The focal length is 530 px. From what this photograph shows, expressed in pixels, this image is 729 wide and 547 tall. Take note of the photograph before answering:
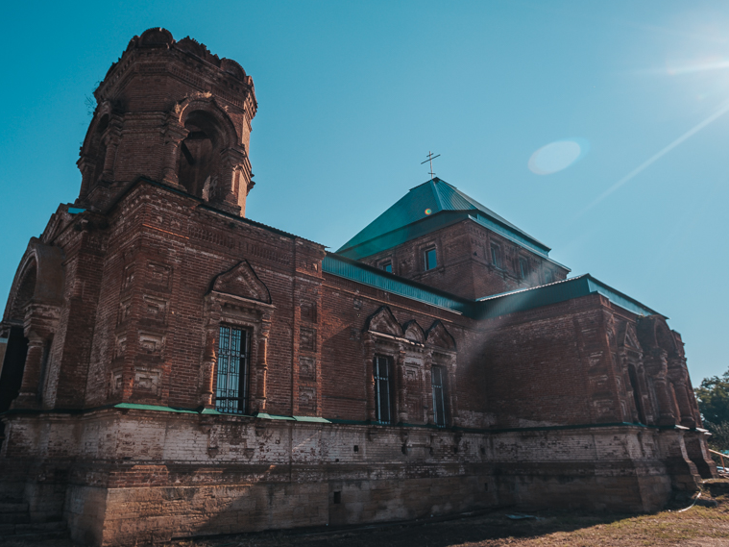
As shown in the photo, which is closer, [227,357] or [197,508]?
[197,508]

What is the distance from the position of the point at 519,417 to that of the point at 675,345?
27.2 feet

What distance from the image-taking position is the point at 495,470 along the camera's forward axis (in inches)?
718

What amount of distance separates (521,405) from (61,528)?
14.2 metres

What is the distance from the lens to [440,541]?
1129cm

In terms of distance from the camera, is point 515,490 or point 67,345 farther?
point 515,490

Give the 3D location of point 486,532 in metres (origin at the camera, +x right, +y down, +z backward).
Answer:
(2.75, 5.94, -12.73)

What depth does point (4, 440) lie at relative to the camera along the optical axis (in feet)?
36.3

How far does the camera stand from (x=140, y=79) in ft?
45.8

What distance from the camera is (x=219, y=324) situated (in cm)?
1180

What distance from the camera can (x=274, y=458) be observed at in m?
11.8

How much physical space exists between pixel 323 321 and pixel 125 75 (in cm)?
906

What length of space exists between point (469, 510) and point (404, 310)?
20.7ft

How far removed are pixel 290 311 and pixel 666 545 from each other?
923 centimetres

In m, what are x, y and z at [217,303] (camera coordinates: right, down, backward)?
(-3.38, 0.68, -11.77)

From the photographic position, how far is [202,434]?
421 inches

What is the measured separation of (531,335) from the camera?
19167mm

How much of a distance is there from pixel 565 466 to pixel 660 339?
705 centimetres

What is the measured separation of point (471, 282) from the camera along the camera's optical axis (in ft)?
73.0

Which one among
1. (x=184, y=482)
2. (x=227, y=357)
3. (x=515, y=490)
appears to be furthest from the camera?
(x=515, y=490)

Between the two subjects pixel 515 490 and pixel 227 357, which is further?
pixel 515 490

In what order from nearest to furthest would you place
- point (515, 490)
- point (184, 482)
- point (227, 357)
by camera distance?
point (184, 482)
point (227, 357)
point (515, 490)

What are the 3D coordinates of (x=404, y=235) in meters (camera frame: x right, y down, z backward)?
(1.84, -1.85, -25.37)
